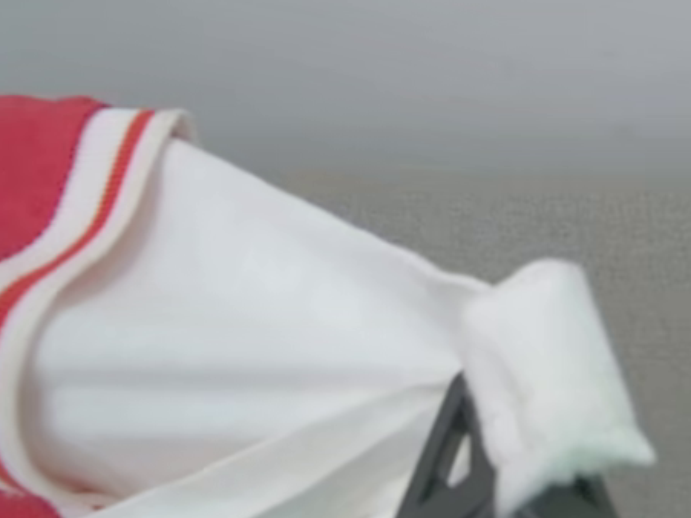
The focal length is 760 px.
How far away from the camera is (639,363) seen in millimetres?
319

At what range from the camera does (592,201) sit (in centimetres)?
40.2

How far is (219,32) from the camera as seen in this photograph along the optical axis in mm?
563

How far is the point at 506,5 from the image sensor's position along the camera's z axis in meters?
0.50

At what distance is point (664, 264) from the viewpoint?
1.173ft

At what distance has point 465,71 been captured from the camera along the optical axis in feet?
1.77

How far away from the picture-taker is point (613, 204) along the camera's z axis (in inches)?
15.62
